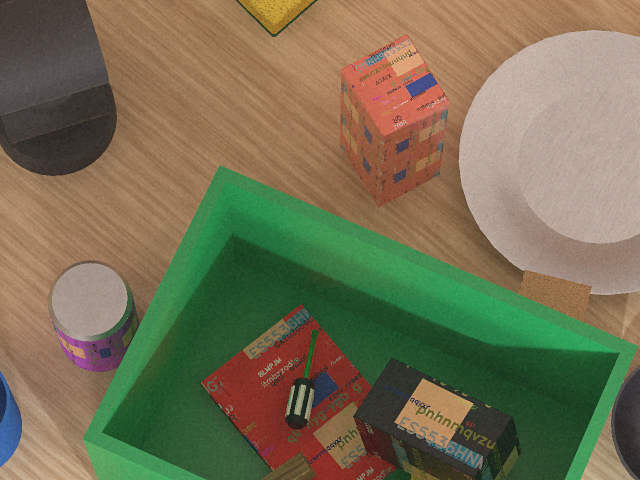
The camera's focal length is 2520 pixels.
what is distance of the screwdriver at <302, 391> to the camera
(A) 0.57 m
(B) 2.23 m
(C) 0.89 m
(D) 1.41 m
B
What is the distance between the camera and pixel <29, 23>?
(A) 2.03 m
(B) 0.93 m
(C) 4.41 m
A
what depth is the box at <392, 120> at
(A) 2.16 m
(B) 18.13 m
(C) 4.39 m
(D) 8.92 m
A
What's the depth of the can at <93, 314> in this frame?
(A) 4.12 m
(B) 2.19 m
B
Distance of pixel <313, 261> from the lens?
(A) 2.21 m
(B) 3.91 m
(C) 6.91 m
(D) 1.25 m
A
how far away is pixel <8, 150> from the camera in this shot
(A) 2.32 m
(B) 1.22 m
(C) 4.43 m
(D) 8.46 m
A
